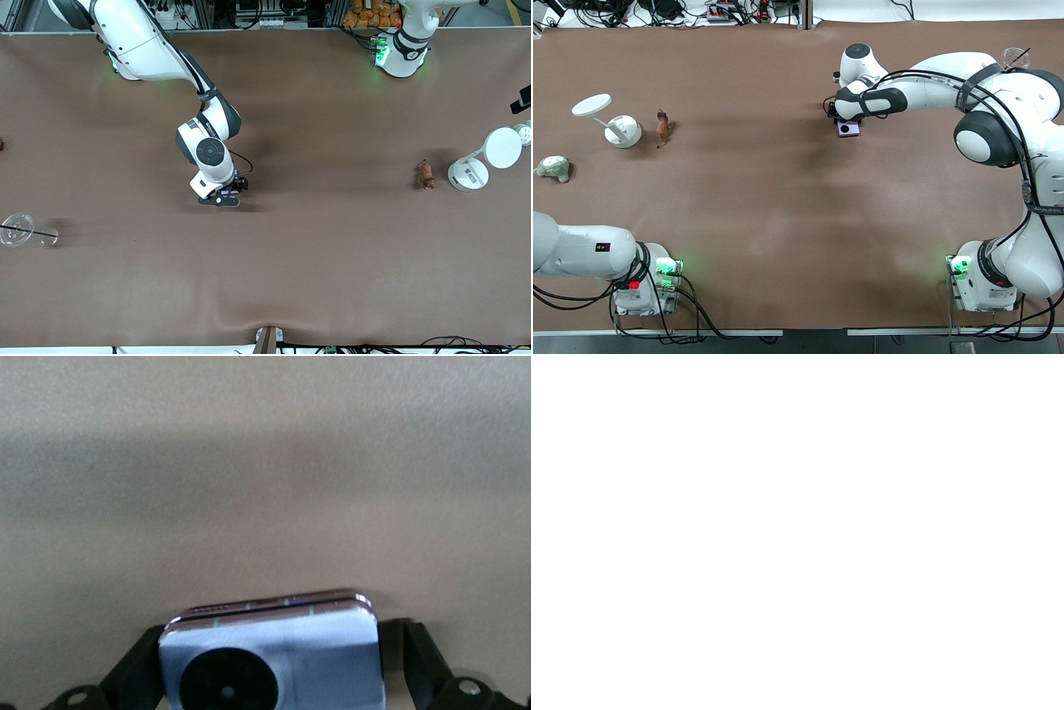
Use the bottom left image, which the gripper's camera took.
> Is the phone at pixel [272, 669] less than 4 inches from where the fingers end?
Yep.
